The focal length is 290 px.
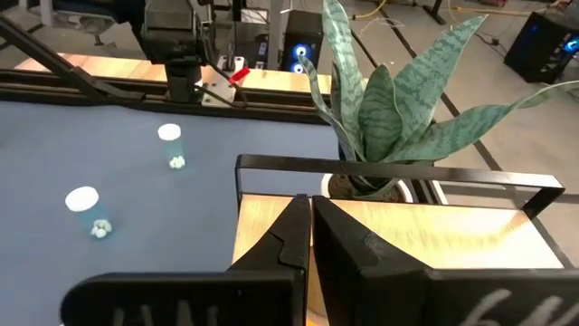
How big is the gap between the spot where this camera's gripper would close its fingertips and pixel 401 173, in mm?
96

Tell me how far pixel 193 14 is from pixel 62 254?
1.101 ft

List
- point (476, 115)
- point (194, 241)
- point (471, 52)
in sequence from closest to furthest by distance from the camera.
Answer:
point (476, 115), point (194, 241), point (471, 52)

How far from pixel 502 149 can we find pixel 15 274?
2342mm

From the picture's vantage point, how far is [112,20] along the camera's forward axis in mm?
1808

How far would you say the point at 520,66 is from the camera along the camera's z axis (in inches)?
105.73

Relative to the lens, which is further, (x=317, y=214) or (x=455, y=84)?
(x=455, y=84)

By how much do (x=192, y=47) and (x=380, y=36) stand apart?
10.599 feet

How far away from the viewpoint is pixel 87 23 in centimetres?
183.7

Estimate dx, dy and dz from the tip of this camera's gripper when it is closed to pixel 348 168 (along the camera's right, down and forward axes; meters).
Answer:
(0.026, -0.014, 0.069)

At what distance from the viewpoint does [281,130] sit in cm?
48.8

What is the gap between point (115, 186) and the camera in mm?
376

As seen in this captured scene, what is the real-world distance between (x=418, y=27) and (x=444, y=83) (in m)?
3.821

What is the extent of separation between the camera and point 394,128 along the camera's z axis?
0.231 m

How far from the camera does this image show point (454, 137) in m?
0.197

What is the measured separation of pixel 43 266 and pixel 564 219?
211.0cm

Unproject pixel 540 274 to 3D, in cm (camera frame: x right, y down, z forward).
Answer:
(3.1, 1.4, 3.5)

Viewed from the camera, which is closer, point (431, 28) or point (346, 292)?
point (346, 292)

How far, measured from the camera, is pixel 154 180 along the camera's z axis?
1.277 ft

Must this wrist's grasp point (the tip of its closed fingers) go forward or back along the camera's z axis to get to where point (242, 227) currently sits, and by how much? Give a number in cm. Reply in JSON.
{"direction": "forward", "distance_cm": 6.6}

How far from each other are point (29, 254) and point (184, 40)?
312mm

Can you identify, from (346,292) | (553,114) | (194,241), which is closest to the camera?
(346,292)

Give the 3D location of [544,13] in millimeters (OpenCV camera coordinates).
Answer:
(2249, -1295, 2549)

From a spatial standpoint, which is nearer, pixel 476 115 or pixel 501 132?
pixel 476 115

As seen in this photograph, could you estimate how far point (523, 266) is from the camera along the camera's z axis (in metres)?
0.176

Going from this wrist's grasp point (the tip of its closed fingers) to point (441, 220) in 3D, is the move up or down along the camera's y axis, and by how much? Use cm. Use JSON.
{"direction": "down", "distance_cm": 2.0}

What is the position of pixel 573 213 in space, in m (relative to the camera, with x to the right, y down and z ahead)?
(1.532, 0.280, 1.559)
